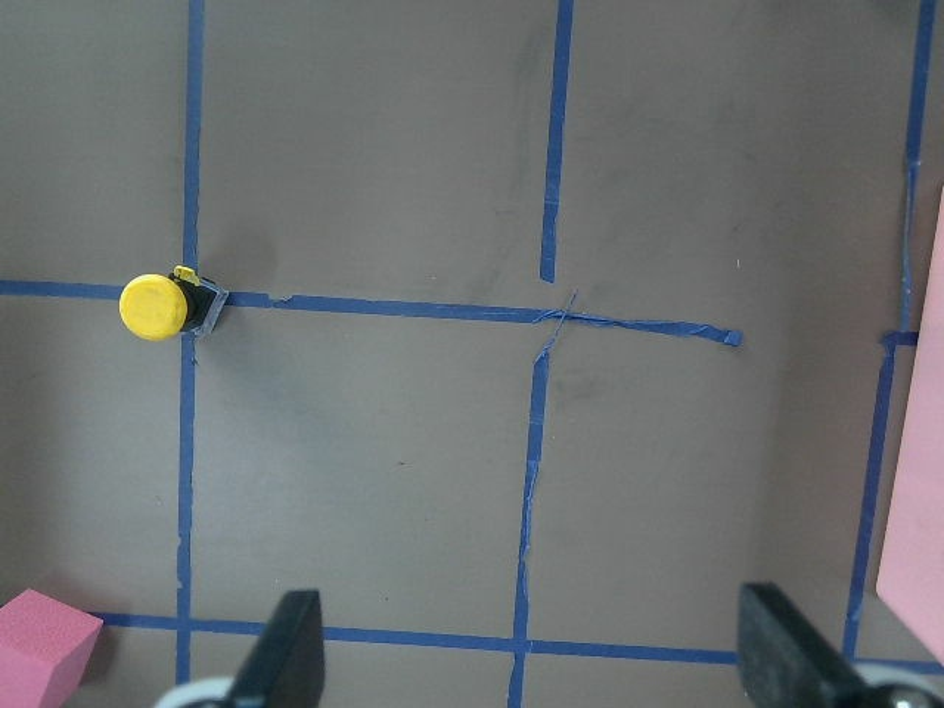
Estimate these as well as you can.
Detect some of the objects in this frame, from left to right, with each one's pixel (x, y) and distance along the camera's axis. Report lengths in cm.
- pink cube: [46, 645]; 45.0 cm
- yellow and black bottle: [152, 307]; 39.2 cm

